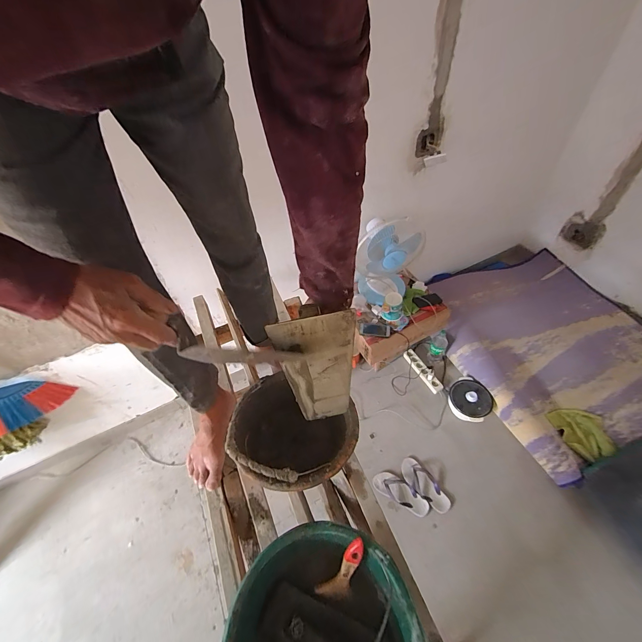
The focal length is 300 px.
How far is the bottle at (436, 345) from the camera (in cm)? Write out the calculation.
Opposite edges: (437, 332), (437, 361)
Actual size: about 16.9 cm
Size in pixels = 361 - 332 = 29 px
Distance from the camera = focal length * actual size / size in pixels = 300 * 16.9 / 29 = 174.8 cm
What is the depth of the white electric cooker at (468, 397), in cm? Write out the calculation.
Opposite edges: (447, 399), (494, 399)
Actual size: about 25.0 cm
Size in pixels = 494 - 447 = 47 px
Distance from the camera = focal length * actual size / size in pixels = 300 * 25.0 / 47 = 159.6 cm
